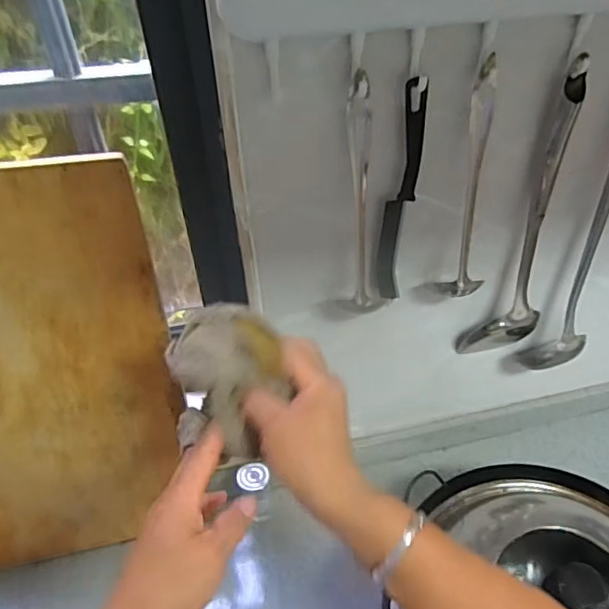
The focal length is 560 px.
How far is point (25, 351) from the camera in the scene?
569 mm

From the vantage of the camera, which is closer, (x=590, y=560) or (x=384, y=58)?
(x=384, y=58)

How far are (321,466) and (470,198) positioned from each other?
293mm

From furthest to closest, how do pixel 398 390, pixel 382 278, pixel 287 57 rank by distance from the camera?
1. pixel 398 390
2. pixel 382 278
3. pixel 287 57

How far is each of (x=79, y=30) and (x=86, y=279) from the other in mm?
862

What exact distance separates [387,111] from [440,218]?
127mm

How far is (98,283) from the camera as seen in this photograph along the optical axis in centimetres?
55.4

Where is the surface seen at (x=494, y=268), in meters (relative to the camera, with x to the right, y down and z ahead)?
(0.216, -0.039, 0.620)

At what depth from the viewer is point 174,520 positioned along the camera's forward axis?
1.126 feet

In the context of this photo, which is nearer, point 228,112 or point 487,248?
point 228,112

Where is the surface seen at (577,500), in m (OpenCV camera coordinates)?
(0.322, 0.232, 0.614)

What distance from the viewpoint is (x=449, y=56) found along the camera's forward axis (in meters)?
0.45

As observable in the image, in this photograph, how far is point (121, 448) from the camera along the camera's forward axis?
0.66 m

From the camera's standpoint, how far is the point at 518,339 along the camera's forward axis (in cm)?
70.6

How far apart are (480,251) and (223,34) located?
0.34 meters

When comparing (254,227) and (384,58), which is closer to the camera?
(384,58)

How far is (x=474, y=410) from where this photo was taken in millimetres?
779

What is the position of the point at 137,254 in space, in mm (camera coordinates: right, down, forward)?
(-152, -43, 547)

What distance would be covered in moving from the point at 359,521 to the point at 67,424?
394 millimetres

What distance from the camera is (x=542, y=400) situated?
2.632ft

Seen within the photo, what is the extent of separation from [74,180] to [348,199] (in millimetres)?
234

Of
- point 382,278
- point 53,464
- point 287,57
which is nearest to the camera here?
point 287,57

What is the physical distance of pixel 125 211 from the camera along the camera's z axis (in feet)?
1.73
